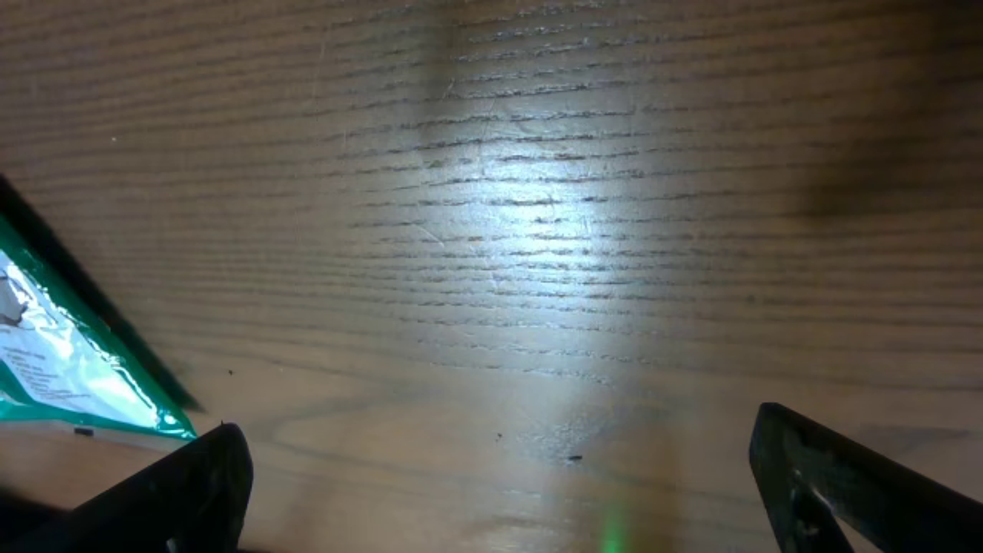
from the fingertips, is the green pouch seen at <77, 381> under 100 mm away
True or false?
false
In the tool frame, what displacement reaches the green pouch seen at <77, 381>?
left: 167 mm; down: 52 mm; forward: 92 mm
